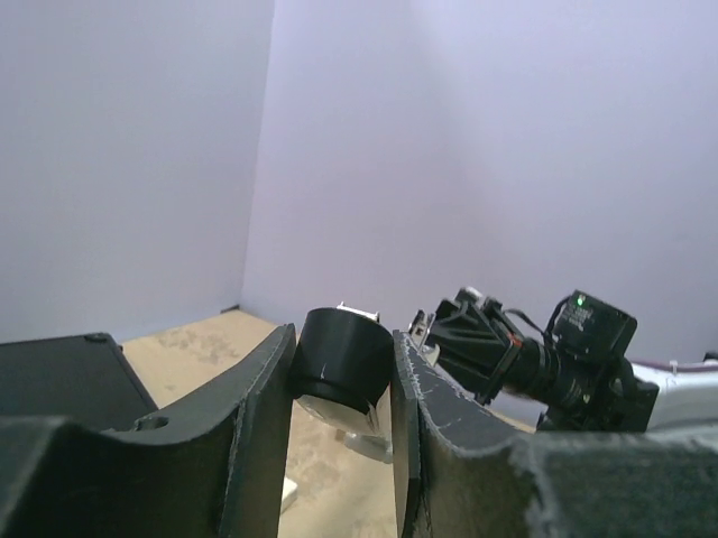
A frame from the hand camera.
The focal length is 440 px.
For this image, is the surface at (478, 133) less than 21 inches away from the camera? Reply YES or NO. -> NO.
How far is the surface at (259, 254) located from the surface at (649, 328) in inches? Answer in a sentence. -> I get 31.9 inches.
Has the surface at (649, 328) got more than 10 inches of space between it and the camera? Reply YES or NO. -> YES.
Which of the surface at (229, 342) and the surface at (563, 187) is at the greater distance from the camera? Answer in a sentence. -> It would be the surface at (229, 342).
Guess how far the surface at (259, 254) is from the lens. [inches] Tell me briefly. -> Somewhere near 41.6 inches.
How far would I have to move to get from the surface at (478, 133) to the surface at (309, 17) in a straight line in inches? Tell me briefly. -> Somewhere around 17.9 inches.
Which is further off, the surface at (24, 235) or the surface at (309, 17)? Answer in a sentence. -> The surface at (309, 17), it's more distant.
